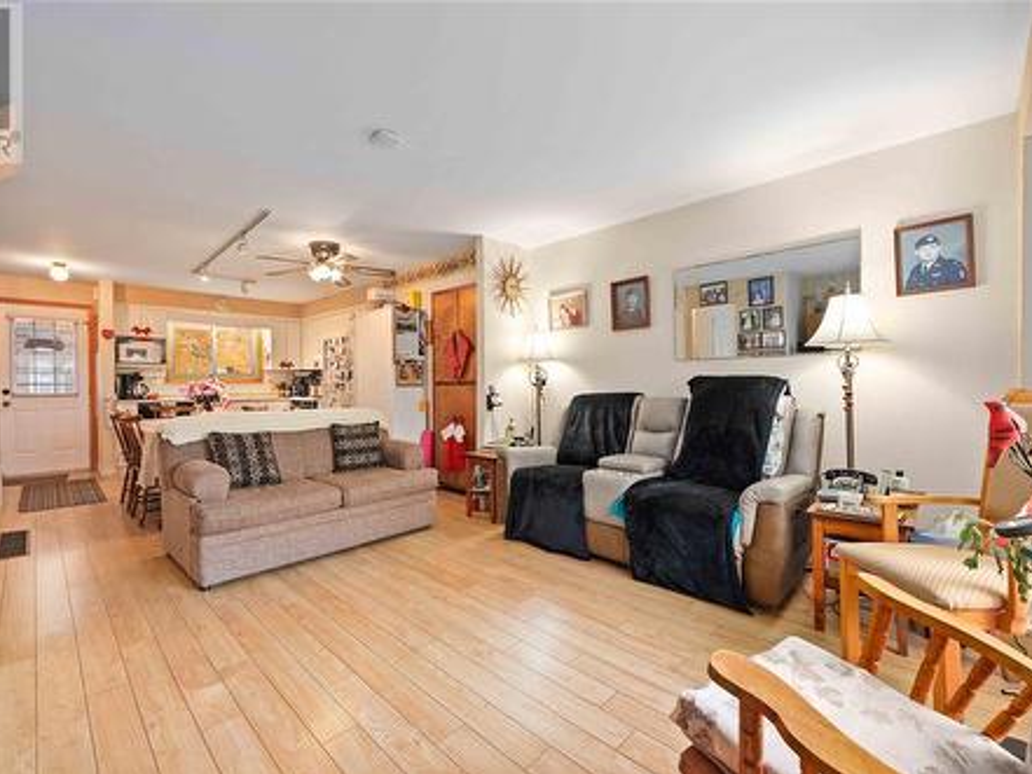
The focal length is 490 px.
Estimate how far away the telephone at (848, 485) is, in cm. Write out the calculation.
Edges: (819, 488), (877, 488)
Actual size across the view ≈ 29.8 cm
Size in the image = 877 - 819 = 58 px
Distance from the camera = focal length · actual size / size in the image = 490 · 29.8 / 58 = 251.8 cm
